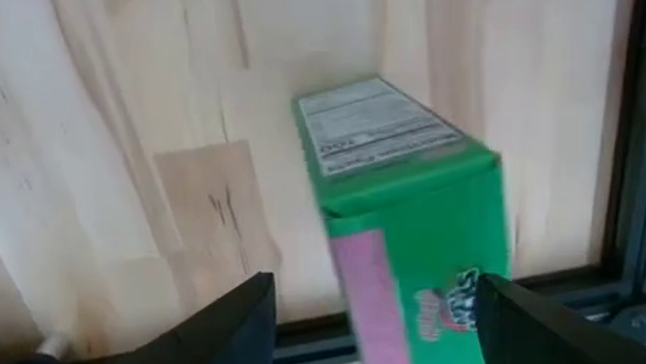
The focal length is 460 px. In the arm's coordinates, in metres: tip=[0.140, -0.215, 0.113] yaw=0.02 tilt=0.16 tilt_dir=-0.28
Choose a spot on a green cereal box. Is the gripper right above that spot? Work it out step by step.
Green cereal box: pixel (424, 284)
Spot straight below the gripper: (373, 276)
Error right in the image ~ 0.014 m
Error up in the image ~ -0.003 m
Image right, in the arm's axes = (cos(yaw), sin(yaw)) = (cos(0.02), sin(0.02)) = (1.000, 0.020)
Image up, in the arm's axes = (-sin(yaw), cos(yaw)) = (-0.020, 1.000)
Move = error right * image right + error up * image up = 0.014 * (1.000, 0.020) + (-0.003) * (-0.020, 1.000) = (0.014, -0.003) m
Goal = tip + move = (0.140, -0.215) + (0.014, -0.003) = (0.154, -0.218) m
Length of the move = sqrt(0.014**2 + (-0.003)**2) = 0.014 m
Lined up (within 0.02 m)? 0.014 < 0.02, so yes
